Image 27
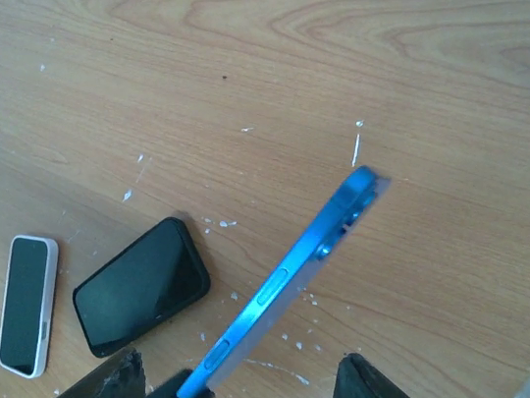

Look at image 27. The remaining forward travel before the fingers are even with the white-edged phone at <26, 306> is 261 mm.
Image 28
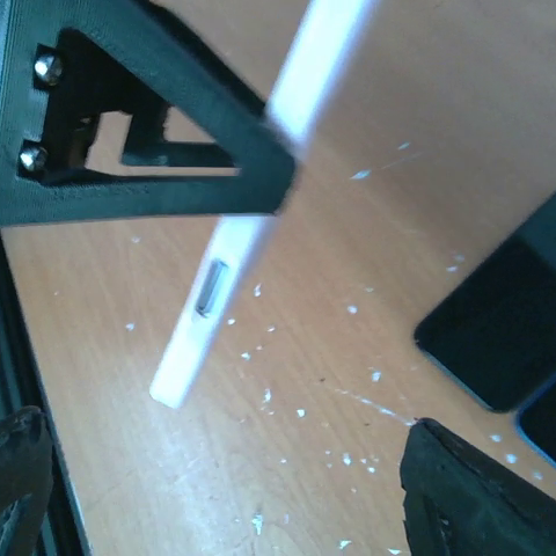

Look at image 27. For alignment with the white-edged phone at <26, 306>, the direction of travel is left.
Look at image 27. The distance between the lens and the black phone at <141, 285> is 344 mm.
